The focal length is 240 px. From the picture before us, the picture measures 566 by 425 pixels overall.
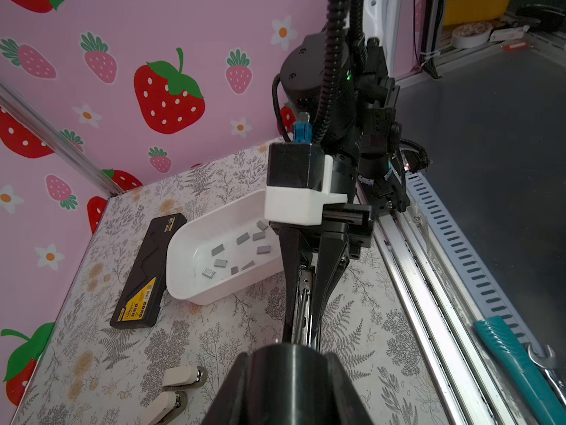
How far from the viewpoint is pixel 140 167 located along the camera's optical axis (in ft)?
2.662

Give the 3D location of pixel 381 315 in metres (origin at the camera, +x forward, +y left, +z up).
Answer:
(0.358, -0.150, -0.147)

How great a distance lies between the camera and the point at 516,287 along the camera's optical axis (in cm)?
32.7

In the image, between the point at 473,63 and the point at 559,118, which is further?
the point at 473,63

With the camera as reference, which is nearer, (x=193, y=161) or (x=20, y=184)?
(x=20, y=184)

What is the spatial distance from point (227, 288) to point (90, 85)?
597 millimetres

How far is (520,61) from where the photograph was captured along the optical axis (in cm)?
59.0

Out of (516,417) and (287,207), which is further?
(516,417)

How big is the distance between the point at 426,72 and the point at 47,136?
3.385 ft

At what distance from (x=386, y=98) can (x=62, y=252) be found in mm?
809

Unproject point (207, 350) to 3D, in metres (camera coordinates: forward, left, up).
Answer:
(0.408, 0.128, -0.220)

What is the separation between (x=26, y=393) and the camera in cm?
47.2

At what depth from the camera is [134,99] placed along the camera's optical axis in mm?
663

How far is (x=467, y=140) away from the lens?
0.500 metres

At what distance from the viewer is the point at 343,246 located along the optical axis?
7.93 inches

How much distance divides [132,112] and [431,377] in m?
0.844

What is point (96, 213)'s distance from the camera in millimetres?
776

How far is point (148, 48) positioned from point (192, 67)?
96 mm

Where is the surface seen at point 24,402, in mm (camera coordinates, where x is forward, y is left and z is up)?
(458, 492, -339)

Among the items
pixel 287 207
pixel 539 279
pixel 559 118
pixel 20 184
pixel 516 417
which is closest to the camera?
pixel 287 207

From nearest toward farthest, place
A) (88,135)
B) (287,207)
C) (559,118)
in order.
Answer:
(287,207) → (559,118) → (88,135)

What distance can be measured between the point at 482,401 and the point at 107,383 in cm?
57.7

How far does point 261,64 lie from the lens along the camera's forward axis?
63.3 centimetres
